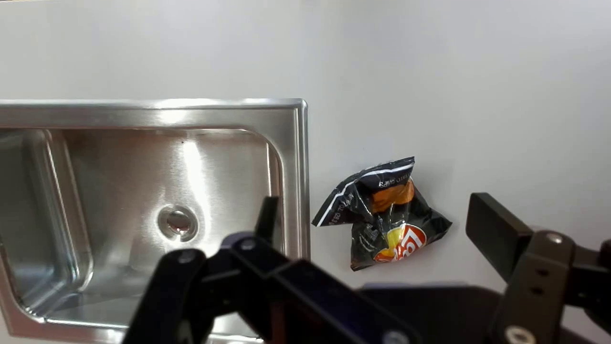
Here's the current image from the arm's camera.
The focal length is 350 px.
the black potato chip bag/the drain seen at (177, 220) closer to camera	the black potato chip bag
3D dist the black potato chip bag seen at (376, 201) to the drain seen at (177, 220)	35 centimetres
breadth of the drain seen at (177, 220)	7 centimetres
